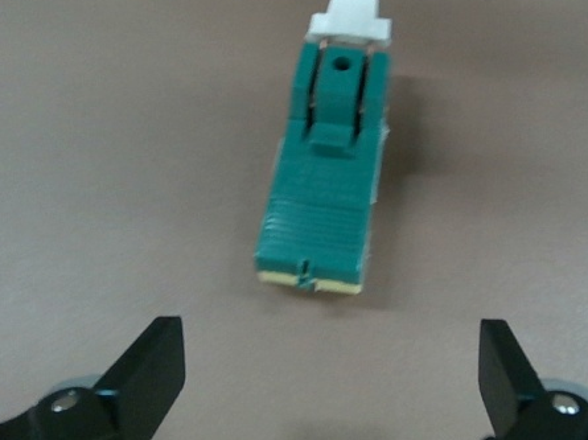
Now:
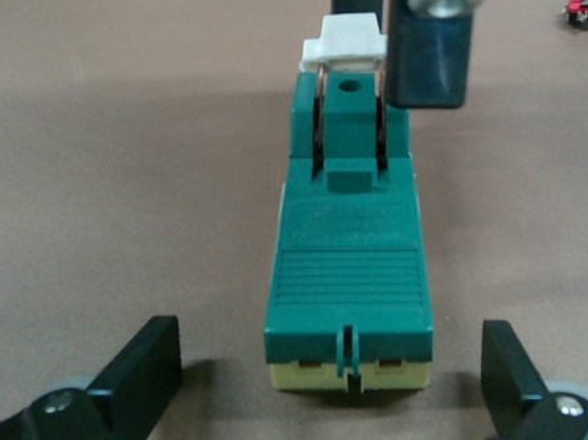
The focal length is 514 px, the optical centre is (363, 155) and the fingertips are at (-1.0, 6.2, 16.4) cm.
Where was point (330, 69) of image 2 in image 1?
[332, 41]
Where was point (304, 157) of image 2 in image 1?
[299, 119]
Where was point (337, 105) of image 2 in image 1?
[327, 83]
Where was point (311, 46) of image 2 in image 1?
[318, 21]
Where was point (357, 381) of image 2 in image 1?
[313, 286]
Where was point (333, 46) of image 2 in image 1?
[336, 24]
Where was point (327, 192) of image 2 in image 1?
[310, 153]
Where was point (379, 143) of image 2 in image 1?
[358, 114]
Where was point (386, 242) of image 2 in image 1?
[344, 202]
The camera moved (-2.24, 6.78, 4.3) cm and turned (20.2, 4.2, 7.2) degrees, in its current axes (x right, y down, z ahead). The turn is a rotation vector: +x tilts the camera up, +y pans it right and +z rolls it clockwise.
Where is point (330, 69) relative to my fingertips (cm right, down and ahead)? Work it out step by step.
Match in image 1: (332, 41)
Lens distortion: small
Corrected for the turn = (332, 41) rotated by (-20.2, -4.2, -7.2) degrees = (292, 231)
Shift in y = 231 − 69 = 162 px
Pixels from centre = 231 − 155 = 76 px
Depth = (focal length × move down − pixels from centre × move ahead) ÷ shift = (514 × 6.78 − 76 × 4.3) ÷ 162 = (3484.92 − 326.8) ÷ 162 = 3158.12 ÷ 162 = 19.5 cm
Right of the camera = (x − centre x) × depth ÷ focal length = (330 − 363) × 19.5 ÷ 514 = -1.3 cm
Down from the camera = (y − centre y) × depth ÷ focal length = (69 − 155) × 19.5 ÷ 514 = -3.3 cm
Offset = (right, down, depth) − fingertips = (-1.3, -3.3, 19.5) − (-1.0, 6.2, 16.4) = (-0.3, -9.5, 3.1) cm
Between the fingers? no
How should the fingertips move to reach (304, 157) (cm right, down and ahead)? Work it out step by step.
Match in image 1: (299, 119)
Lens distortion: small
Corrected for the turn = (299, 119) rotated by (-20.2, -4.2, -7.2) degrees = (264, 316)
Shift in y = 316 − 157 = 159 px
Pixels from centre = 316 − 155 = 161 px
Depth = (focal length × move down − pixels from centre × move ahead) ÷ shift = (514 × 6.78 − 161 × 4.3) ÷ 159 = (3484.92 − 692.3) ÷ 159 = 2792.62 ÷ 159 = 17.6 cm
Right of the camera = (x − centre x) × depth ÷ focal length = (304 − 363) × 17.6 ÷ 514 = -2.0 cm
Down from the camera = (y − centre y) × depth ÷ focal length = (157 − 155) × 17.6 ÷ 514 = 0.1 cm
Offset = (right, down, depth) − fingertips = (-2.0, 0.1, 17.6) − (-1.0, 6.2, 16.4) = (-1.0, -6.1, 1.2) cm
Between the fingers? no
